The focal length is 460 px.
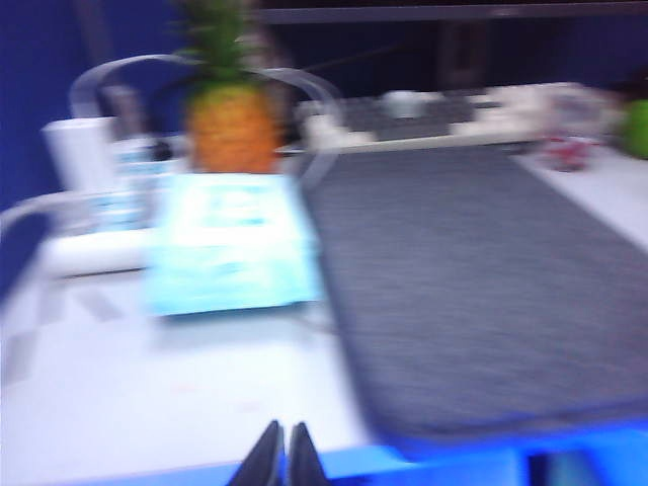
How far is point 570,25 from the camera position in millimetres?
730

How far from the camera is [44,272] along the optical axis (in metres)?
0.397

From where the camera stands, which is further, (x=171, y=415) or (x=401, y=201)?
(x=401, y=201)

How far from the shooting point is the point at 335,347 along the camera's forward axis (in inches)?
12.42

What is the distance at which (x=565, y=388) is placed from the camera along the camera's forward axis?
0.827 feet

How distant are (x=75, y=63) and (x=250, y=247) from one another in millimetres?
420

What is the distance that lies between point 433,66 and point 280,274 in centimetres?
53.5

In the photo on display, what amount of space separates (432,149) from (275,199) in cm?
26.8

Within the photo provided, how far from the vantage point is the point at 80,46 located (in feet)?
1.963

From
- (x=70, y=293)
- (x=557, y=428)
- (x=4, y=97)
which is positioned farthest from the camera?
(x=4, y=97)

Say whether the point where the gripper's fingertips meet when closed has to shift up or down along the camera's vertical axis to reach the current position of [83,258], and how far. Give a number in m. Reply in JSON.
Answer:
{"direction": "up", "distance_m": 0.026}

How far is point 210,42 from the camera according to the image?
0.469 metres

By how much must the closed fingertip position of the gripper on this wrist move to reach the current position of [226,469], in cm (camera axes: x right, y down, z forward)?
(-4.7, 8.1, 15.0)

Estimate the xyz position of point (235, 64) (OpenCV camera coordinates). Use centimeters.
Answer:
(-10.3, -19.1, 48.8)

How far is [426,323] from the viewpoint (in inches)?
11.82

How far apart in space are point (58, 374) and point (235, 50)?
34.9 centimetres

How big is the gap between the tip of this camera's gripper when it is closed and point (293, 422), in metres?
0.183

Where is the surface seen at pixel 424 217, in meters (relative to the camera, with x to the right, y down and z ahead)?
(0.088, -0.026, 0.438)

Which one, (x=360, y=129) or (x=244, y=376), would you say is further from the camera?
(x=360, y=129)

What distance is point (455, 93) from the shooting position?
698mm

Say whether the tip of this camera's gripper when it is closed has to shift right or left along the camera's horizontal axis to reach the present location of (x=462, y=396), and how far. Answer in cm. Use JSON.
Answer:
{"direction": "right", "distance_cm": 7.9}

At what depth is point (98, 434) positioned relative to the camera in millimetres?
260

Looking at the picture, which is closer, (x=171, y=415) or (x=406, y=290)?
(x=171, y=415)

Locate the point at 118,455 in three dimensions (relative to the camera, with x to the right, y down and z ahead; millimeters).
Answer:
(-115, 114, 249)

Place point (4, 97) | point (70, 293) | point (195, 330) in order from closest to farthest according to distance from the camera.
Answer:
1. point (195, 330)
2. point (70, 293)
3. point (4, 97)

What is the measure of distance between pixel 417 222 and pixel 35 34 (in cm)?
43.5

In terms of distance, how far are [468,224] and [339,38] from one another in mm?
415
